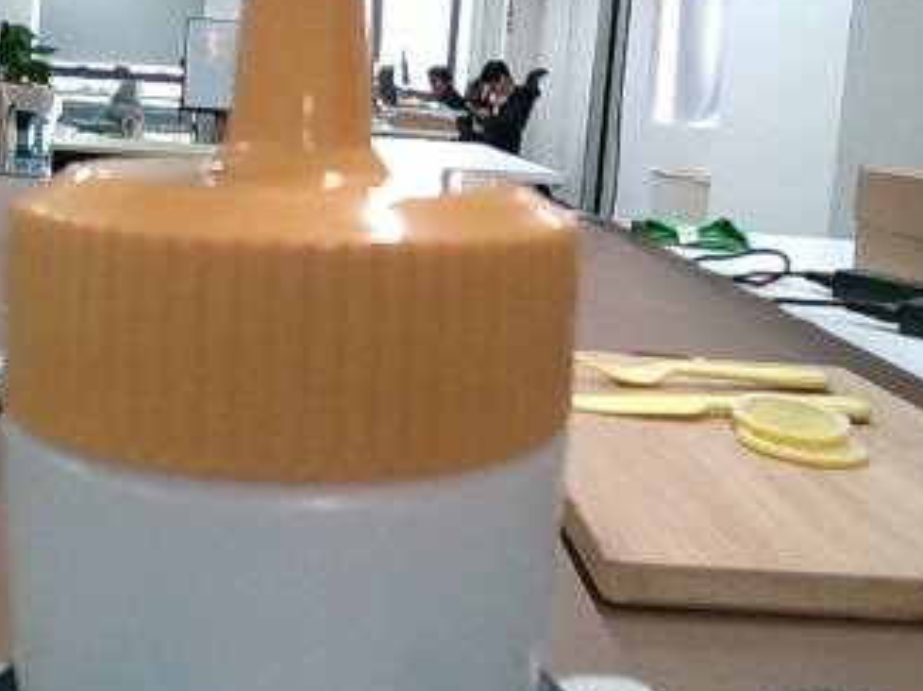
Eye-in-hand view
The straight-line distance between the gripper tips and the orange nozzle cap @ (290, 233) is 9.6cm.
